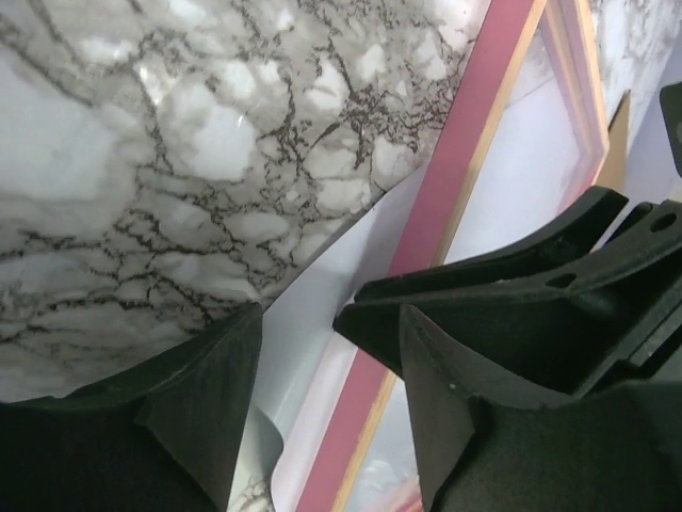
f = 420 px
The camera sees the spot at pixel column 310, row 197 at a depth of 6.1 inches.
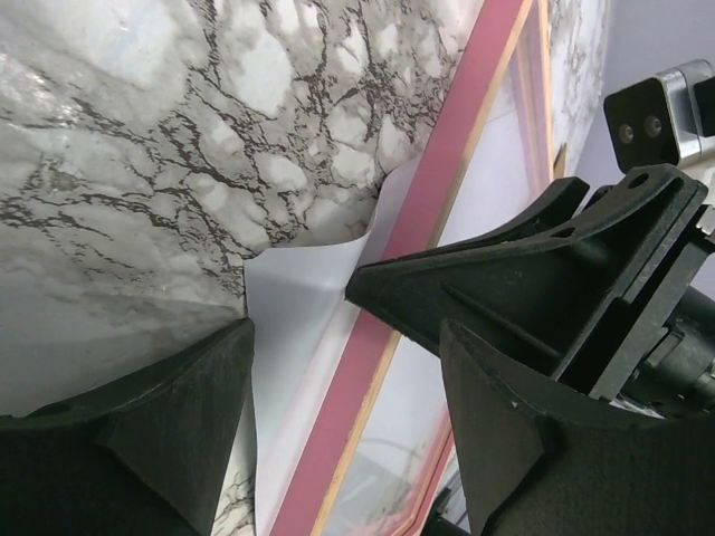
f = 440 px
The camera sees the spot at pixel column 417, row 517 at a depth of 21.3 inches.
